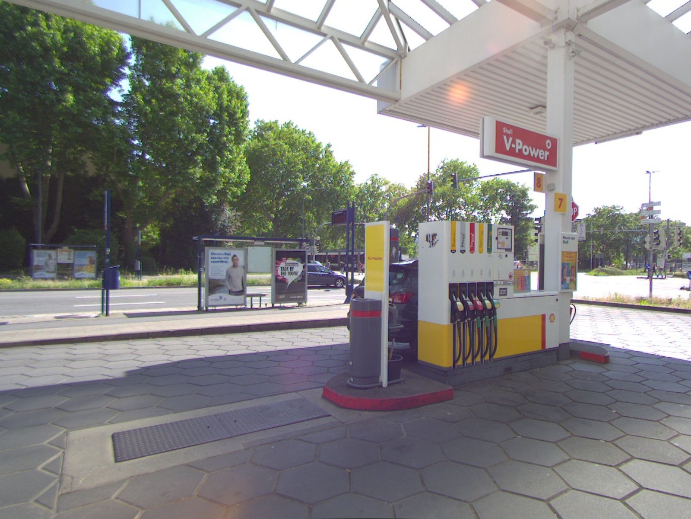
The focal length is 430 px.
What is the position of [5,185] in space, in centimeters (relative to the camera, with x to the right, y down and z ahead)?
(-2955, -617, 3886)

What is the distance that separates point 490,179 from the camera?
69.2 meters

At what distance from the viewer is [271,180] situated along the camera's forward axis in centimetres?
5636

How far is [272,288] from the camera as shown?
15005 millimetres

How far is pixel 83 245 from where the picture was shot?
3537 centimetres

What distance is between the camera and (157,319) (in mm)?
11122

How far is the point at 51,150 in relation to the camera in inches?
1296

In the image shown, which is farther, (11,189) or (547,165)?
(11,189)

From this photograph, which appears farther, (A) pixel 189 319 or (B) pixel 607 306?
(B) pixel 607 306

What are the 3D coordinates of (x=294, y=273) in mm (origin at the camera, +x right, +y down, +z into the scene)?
(-1810, 468, 15415)

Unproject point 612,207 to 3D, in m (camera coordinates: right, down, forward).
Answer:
(49.48, -9.30, 76.17)

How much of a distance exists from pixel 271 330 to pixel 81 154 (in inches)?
1642

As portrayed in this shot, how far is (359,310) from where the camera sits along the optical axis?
15.0ft

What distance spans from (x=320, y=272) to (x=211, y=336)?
17581mm

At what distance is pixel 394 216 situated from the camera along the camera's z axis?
73.3 meters

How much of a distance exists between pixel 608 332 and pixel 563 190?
156 inches

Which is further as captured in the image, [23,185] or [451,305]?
[23,185]

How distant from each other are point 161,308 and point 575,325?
39.0 ft

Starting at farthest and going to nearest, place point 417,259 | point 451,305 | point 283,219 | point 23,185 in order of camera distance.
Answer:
point 283,219 > point 23,185 > point 417,259 > point 451,305

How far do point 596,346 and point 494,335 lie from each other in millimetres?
2351

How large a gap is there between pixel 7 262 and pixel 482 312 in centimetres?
4134

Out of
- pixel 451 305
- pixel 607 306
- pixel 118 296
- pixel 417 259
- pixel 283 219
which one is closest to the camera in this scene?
pixel 451 305

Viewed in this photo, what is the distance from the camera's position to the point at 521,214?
67.2 metres
